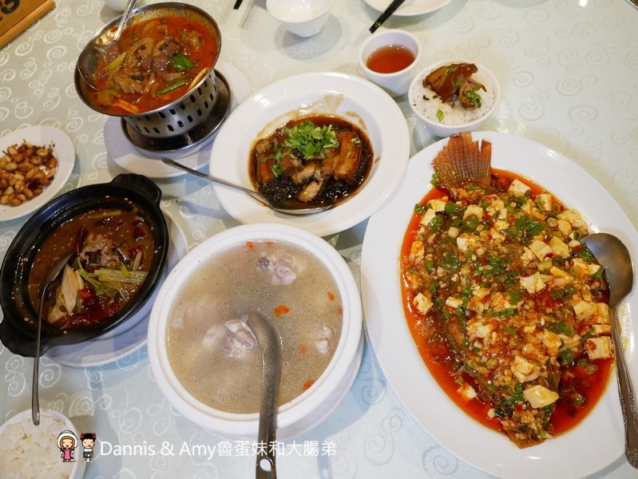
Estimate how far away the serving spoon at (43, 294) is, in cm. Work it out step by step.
Edges: (68, 254), (34, 424)
True span across the line of sight ≈ 18.6 cm
Span in the image = √((68 - 34)² + (424 - 254)²) = 173 px
Focal length ≈ 550 px
Depth = focal length · true span / span in the image = 550 · 18.6 / 173 = 59.1 cm
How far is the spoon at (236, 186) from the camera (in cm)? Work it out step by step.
Edges: (162, 161), (328, 210)
True span across the line of sight ≈ 21.3 cm
Span in the image = √((328 - 162)² + (210 - 161)²) = 173 px
Depth = focal length · true span / span in the image = 550 · 21.3 / 173 = 67.7 cm
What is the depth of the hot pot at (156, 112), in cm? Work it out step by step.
Edges: (74, 73), (215, 73)
True span across the line of sight ≈ 18.8 cm
Span in the image = 215 - 74 = 141 px
Depth = focal length · true span / span in the image = 550 · 18.8 / 141 = 73.3 cm
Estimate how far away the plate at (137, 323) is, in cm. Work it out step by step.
Edges: (183, 229), (65, 366)
True span across the line of sight ≈ 22.0 cm
Span in the image = √((183 - 65)² + (366 - 229)²) = 181 px
Depth = focal length · true span / span in the image = 550 · 22.0 / 181 = 66.9 cm
